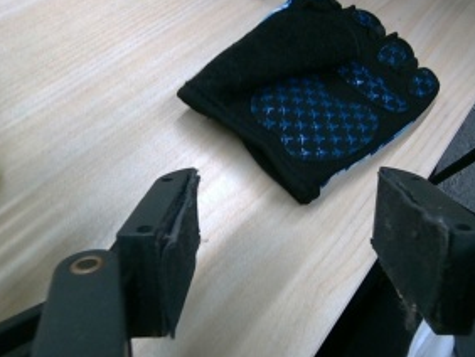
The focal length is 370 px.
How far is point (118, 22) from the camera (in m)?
0.17
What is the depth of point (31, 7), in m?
0.17
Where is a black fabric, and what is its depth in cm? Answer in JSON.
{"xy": [317, 88], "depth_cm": 16.3}
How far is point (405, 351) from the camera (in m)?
0.21
